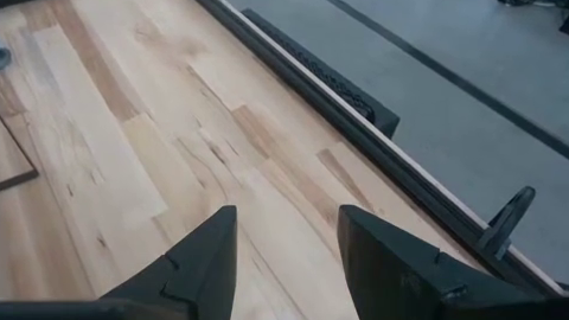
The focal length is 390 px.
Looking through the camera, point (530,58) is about 222 cm away.
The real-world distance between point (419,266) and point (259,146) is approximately 40 cm.
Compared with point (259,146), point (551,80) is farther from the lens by 164 cm.
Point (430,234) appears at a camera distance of 41 cm.
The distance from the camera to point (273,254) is 38 cm.
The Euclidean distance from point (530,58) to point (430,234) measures 227 cm.
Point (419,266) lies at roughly 7 cm from the camera.
